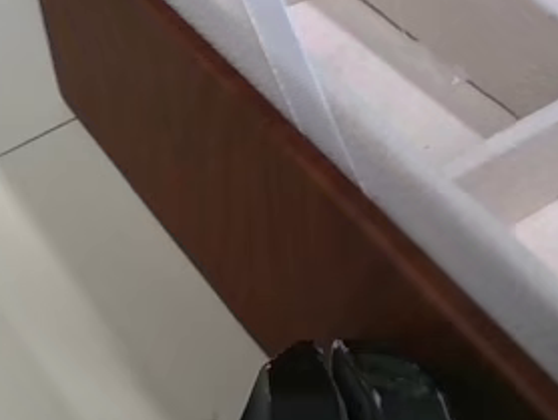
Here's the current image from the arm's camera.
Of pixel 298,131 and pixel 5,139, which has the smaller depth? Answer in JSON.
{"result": "pixel 298,131"}

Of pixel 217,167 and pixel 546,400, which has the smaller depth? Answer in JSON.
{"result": "pixel 546,400"}

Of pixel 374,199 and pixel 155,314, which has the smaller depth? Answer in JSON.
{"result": "pixel 374,199"}

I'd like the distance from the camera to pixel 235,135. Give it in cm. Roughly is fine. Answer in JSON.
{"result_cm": 11}

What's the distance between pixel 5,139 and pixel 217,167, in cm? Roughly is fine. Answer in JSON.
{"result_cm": 8}

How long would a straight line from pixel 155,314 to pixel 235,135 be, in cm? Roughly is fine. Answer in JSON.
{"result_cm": 6}

